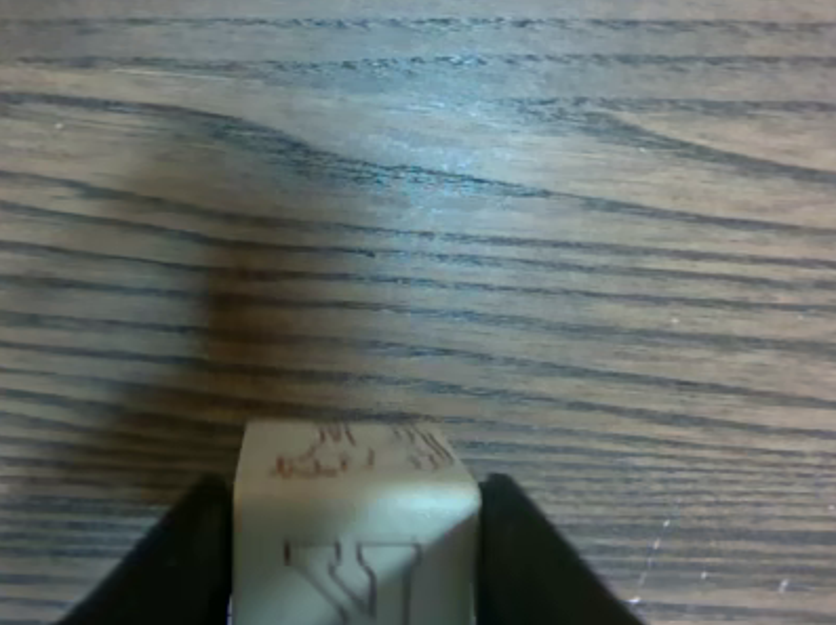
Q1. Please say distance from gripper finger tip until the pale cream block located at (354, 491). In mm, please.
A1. 16 millimeters

